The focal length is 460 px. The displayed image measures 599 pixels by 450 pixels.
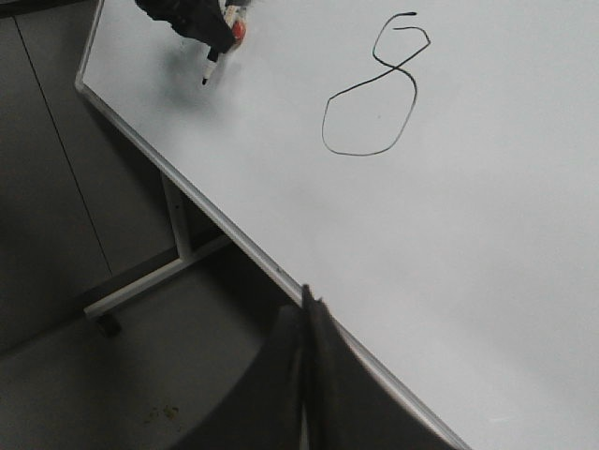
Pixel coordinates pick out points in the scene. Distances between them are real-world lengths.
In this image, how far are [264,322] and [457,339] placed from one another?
36.61 inches

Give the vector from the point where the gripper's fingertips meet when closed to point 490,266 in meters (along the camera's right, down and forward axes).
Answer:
(0.154, 0.010, 0.258)

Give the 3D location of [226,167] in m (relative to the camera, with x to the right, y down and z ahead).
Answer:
(-0.089, -0.060, 0.586)

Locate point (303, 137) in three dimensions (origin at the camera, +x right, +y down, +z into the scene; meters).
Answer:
(0.008, -0.084, 0.502)

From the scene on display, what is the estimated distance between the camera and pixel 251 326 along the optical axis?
126.5 centimetres

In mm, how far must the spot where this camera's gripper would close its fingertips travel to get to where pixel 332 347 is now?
28

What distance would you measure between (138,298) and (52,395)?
314 millimetres

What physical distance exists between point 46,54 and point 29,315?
0.657 metres

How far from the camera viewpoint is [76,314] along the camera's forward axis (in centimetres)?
125.1

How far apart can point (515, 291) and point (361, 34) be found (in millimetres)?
275

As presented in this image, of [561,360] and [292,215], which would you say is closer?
[561,360]

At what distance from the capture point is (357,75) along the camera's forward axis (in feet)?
1.502

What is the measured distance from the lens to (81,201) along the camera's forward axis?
1.054m

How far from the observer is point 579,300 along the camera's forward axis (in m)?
0.334

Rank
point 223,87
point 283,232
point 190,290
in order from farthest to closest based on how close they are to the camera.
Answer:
1. point 190,290
2. point 223,87
3. point 283,232

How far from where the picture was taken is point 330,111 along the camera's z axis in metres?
0.478

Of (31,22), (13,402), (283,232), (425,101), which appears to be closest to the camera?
(425,101)

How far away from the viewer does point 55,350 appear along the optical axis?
1214 mm

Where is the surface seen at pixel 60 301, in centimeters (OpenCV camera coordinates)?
(-60.5, 22.3, 119.0)

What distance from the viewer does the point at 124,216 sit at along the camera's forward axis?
3.783 feet

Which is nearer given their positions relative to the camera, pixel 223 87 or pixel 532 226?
pixel 532 226

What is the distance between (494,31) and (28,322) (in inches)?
47.82

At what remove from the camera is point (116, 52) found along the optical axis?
76.5 cm

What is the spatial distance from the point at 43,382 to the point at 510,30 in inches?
49.13

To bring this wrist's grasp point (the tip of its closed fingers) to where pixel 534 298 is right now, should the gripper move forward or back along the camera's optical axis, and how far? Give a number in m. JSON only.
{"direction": "forward", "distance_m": 0.237}

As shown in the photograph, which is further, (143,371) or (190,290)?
(190,290)

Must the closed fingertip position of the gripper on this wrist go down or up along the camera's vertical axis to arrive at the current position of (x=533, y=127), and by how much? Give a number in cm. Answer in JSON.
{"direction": "up", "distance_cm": 9.8}
